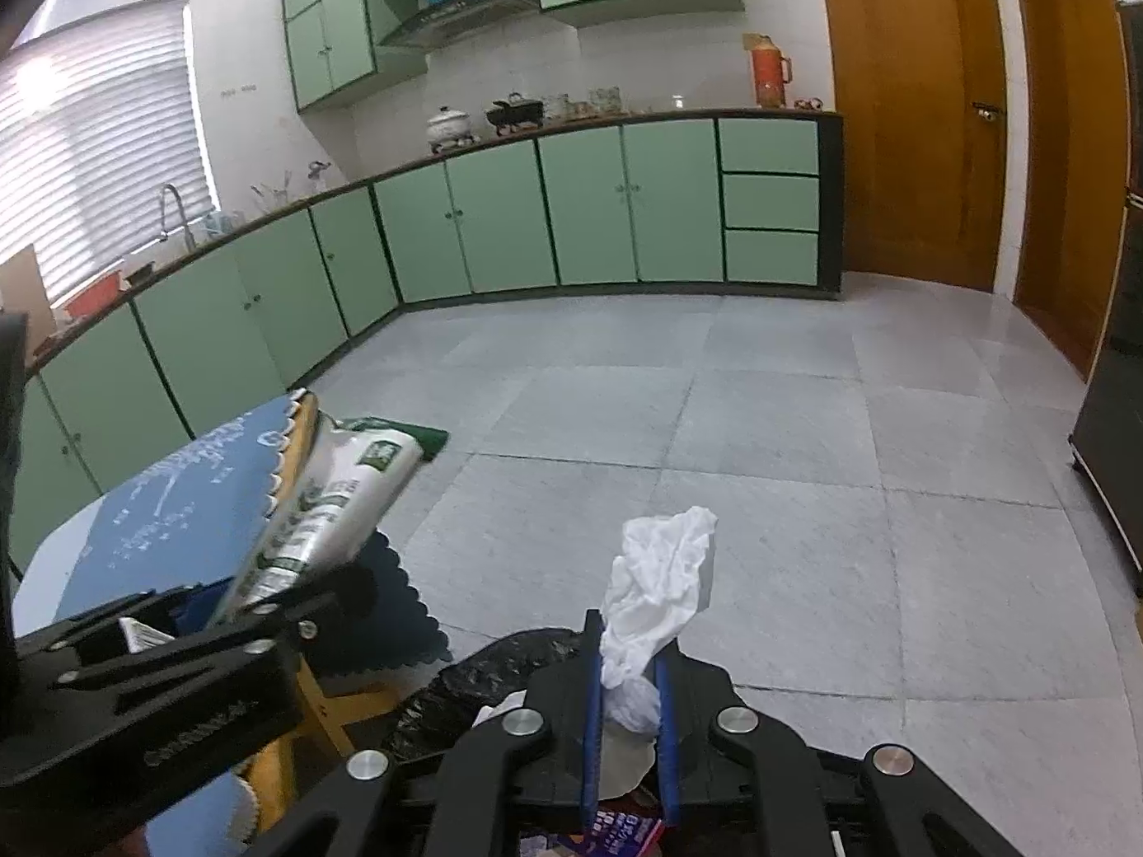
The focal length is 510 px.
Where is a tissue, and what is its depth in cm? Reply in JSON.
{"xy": [660, 585], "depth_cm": 11.5}
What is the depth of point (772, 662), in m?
0.732
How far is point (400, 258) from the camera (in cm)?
220.6
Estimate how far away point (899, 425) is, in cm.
115.5
